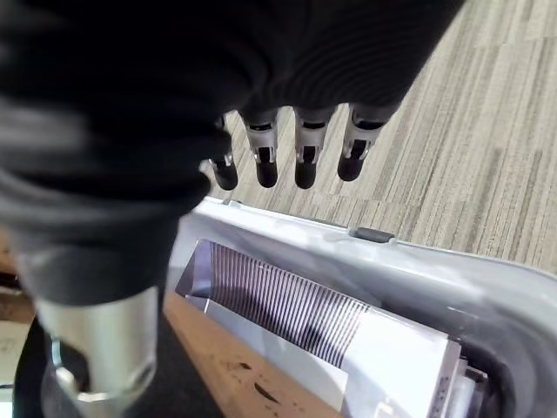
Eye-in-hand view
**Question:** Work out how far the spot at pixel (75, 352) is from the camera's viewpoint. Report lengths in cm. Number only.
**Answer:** 7.6

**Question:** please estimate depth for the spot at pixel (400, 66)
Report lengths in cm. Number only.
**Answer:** 7.8

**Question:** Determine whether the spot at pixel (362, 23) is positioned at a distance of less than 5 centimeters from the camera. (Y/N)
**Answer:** N

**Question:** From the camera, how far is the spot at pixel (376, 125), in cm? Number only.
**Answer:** 12.6

